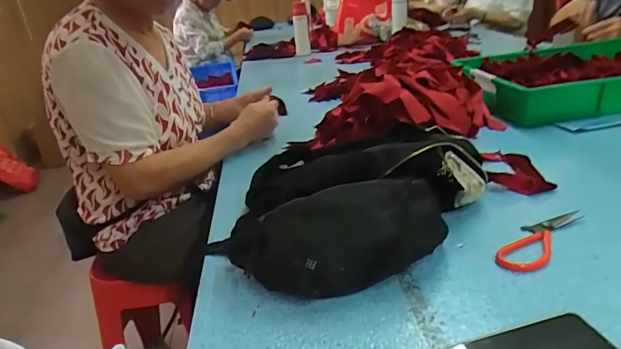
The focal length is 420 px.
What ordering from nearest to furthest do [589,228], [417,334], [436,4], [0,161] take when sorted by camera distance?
[417,334], [589,228], [0,161], [436,4]

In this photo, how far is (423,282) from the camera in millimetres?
479

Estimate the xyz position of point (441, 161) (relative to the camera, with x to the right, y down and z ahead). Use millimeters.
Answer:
(171, -17, 549)

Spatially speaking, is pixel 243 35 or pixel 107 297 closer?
pixel 107 297

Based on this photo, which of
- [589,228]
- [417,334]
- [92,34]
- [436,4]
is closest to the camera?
[417,334]

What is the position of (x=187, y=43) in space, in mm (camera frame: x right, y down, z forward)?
(-633, -671, 2167)

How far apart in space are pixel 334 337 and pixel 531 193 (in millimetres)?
384

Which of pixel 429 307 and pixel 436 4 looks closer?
pixel 429 307

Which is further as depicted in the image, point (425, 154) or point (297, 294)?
point (425, 154)

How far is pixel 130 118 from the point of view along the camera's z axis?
0.71m

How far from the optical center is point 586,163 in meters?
0.68

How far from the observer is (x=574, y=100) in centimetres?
82.2

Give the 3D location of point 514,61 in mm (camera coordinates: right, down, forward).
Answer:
(519, -288, 1072)

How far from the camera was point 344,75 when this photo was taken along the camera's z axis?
1312 millimetres

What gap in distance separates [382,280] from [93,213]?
2.085ft

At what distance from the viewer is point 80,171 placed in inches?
31.77

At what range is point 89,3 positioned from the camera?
71.5 cm

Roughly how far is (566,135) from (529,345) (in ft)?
1.76

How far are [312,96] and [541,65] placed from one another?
22.66 inches

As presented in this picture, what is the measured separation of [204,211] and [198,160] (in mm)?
168

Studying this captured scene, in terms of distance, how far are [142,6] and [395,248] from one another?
0.59 meters

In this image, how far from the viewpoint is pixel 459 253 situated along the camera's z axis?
1.696 feet

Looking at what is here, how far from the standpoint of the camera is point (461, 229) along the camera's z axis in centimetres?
56.0
